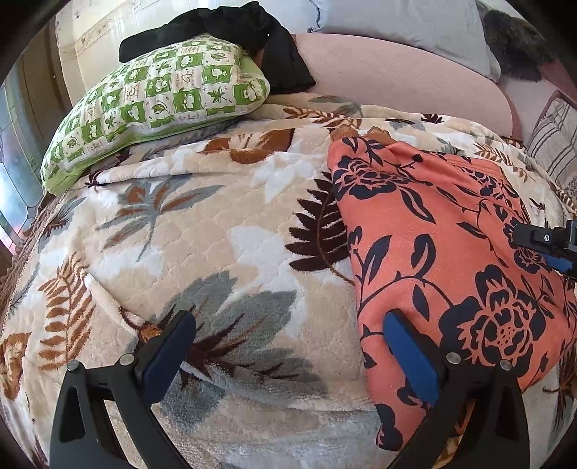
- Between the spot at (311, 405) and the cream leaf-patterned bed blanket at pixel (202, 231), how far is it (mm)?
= 164
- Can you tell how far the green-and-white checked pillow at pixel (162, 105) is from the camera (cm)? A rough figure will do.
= 25
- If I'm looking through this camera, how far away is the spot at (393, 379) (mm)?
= 85
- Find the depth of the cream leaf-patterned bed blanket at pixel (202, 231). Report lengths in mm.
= 190
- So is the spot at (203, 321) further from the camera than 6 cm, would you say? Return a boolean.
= True
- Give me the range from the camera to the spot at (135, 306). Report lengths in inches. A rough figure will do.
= 6
